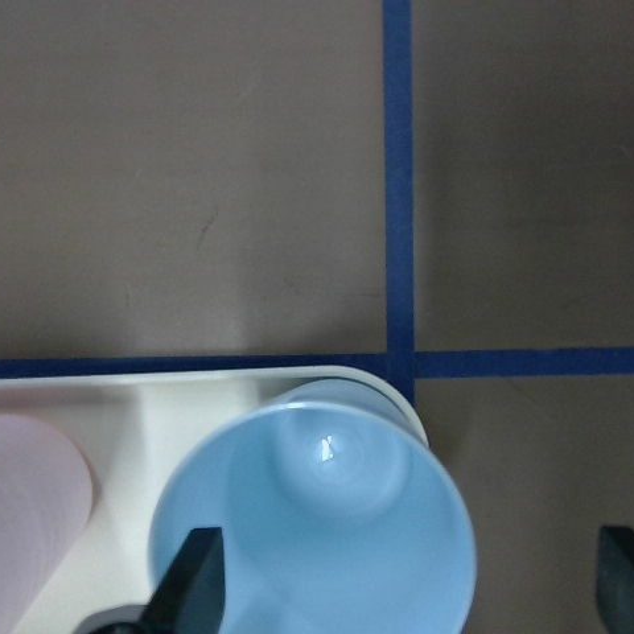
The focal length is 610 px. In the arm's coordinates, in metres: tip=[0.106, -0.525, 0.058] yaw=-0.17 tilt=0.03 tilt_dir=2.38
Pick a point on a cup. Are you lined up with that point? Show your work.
Cup: at (334, 505)
Going straight down, the gripper lands at: (408, 472)
Gap right in the picture ≈ -0.026 m
Gap up in the picture ≈ -0.014 m
Picture right, in the arm's axes = (cos(yaw), sin(yaw)) = (cos(-0.17), sin(-0.17)) = (0.986, -0.169)
Picture up, in the arm's axes = (-sin(yaw), cos(yaw)) = (0.169, 0.986)
Move = gap right * picture right + gap up * picture up = -0.026 * (0.986, -0.169) + (-0.014) * (0.169, 0.986) = (-0.028, -0.009) m
Target = tip + move = (0.106, -0.525) + (-0.028, -0.009) = (0.078, -0.534) m
Distance to move = sqrt((-0.028)^2 + (-0.009)^2) = 0.029 m
Lined up (within 0.02 m)? 0.029 >= 0.02, so no
